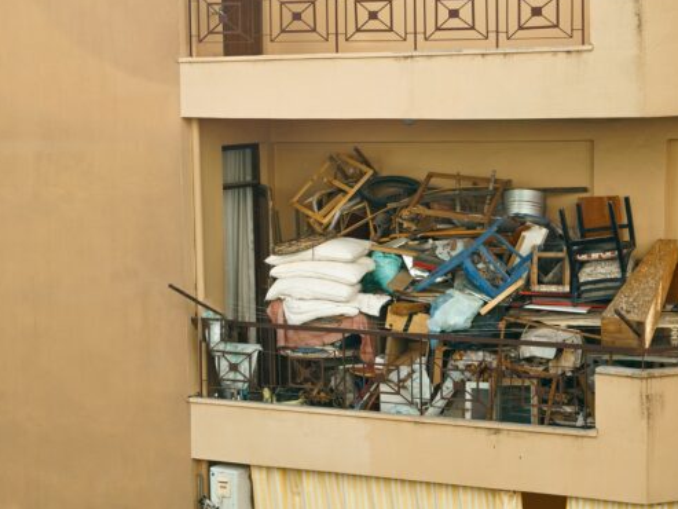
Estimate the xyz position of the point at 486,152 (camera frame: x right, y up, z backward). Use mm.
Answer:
(1415, 986, -17970)

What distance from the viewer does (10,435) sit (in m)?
18.2

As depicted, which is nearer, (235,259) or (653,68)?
(653,68)

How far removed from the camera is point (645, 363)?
628 inches

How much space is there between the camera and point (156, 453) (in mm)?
17481

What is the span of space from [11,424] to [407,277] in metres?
4.25

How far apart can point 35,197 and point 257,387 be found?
9.41ft

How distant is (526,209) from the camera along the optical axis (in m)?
17.6

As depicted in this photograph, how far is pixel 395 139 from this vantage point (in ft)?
60.0

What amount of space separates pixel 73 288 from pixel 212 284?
1.40m

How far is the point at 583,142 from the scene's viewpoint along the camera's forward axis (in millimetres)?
17474

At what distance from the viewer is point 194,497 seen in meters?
17.3

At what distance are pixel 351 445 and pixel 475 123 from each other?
346 cm

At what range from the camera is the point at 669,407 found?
50.4 feet

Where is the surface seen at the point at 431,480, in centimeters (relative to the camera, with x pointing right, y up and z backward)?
(81, -198, -1620)

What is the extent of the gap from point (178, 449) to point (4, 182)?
316 centimetres

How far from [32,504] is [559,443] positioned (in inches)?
220

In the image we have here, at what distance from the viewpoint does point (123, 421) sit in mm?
17625

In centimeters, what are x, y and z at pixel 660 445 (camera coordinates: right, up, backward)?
(264, -157, -1535)
